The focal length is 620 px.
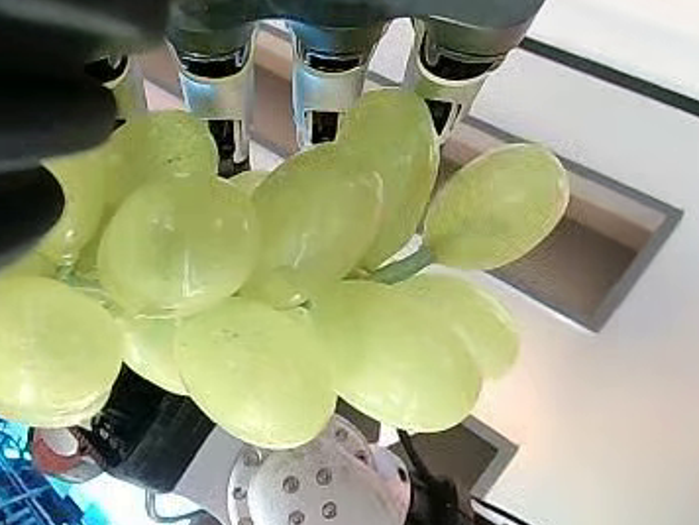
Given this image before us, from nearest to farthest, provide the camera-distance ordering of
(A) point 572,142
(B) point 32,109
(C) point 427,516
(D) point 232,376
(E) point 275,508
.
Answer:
(B) point 32,109 → (D) point 232,376 → (E) point 275,508 → (C) point 427,516 → (A) point 572,142

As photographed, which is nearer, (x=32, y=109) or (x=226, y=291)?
(x=32, y=109)

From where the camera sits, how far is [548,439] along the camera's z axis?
123.6 centimetres

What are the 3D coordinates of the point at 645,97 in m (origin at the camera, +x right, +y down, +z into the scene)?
(0.600, -0.327, 1.457)

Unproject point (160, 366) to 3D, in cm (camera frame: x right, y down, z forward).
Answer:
(-4.1, 2.2, 13.1)

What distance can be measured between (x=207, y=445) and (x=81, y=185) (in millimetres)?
137

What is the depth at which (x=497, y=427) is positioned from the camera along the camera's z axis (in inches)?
49.51

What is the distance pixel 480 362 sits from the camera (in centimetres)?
13.7

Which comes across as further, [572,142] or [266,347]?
[572,142]

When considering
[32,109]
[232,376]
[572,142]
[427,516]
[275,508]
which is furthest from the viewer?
[572,142]

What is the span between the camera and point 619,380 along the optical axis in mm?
1253

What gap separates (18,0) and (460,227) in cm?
11.2

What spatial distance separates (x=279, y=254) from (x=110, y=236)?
3.2cm

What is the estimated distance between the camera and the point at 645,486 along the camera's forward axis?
117.6 centimetres

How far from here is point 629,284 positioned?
4.339ft

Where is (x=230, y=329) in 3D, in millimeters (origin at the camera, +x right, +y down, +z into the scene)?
(-23, 13, 119)

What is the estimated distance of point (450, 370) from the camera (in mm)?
125

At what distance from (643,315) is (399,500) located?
1147 mm

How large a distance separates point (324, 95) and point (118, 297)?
7.6 cm

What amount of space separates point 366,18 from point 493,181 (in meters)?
0.060

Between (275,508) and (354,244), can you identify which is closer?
(354,244)

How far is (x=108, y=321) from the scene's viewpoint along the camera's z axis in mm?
122

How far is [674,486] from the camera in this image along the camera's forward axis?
1168 millimetres
